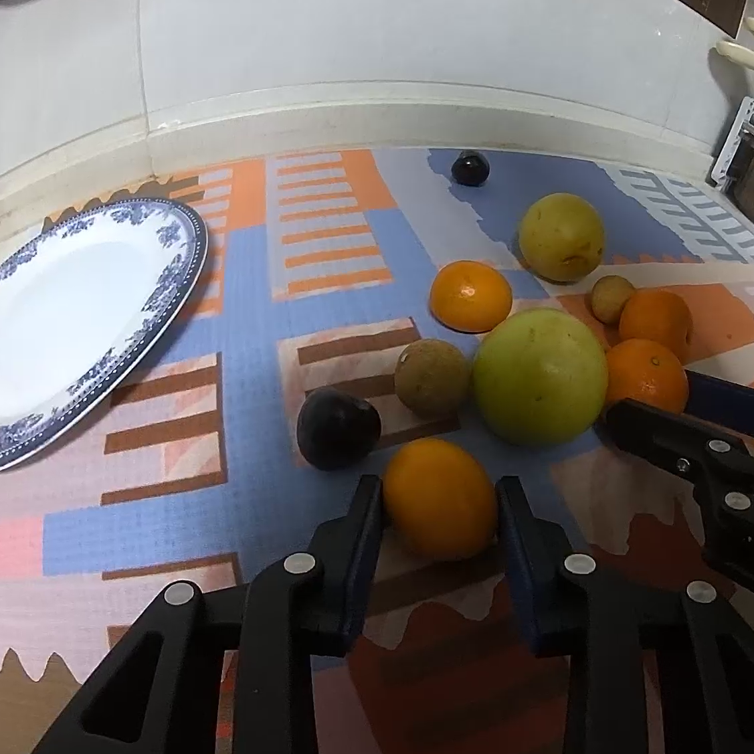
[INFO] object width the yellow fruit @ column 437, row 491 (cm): 3.1
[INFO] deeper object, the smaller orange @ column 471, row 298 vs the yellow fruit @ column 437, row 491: smaller orange
